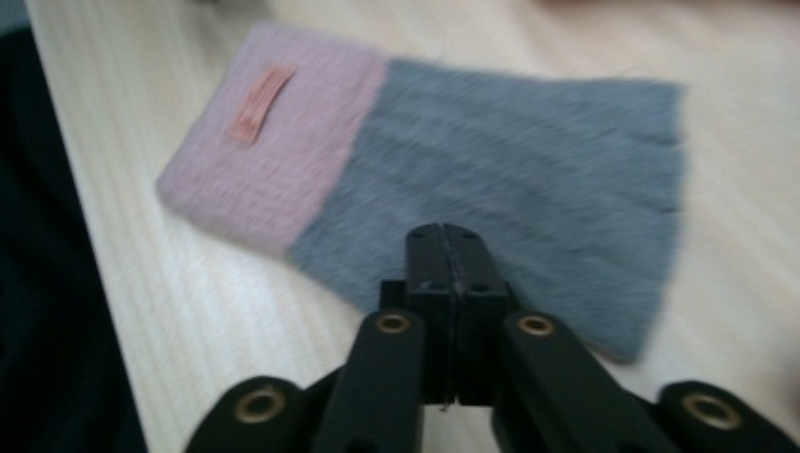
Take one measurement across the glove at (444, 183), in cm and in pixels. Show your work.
Physical span ≈ 15.7 cm
Edge pixels: (187, 136), (676, 227)
Span in the image = √((676 - 187)² + (227 - 136)²) = 497 px
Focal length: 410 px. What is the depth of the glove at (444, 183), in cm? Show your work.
Distance from the camera = focal length · physical span / span in the image = 410 · 15.7 / 497 = 13.0 cm
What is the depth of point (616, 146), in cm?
13.1
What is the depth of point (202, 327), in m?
0.13
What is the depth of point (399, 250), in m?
0.12
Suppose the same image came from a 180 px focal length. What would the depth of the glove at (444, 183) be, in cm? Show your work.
Distance from the camera = focal length · physical span / span in the image = 180 · 15.7 / 497 = 5.7 cm
